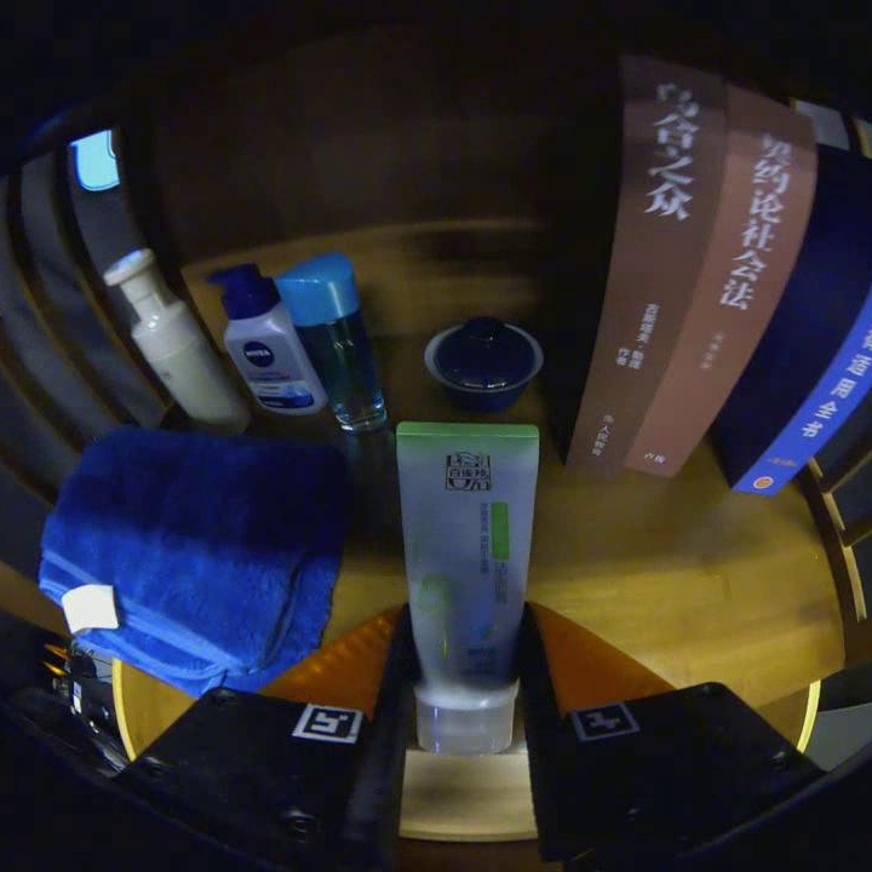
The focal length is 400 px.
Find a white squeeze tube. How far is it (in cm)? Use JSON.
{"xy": [466, 545], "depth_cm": 11.0}
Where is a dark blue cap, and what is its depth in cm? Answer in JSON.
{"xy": [247, 293], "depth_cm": 20.8}
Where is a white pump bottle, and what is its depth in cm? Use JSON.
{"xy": [176, 345], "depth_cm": 21.0}
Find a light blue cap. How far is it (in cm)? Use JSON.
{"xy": [322, 290], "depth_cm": 18.5}
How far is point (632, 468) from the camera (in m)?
0.246
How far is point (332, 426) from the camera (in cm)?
29.4
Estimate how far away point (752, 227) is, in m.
0.093
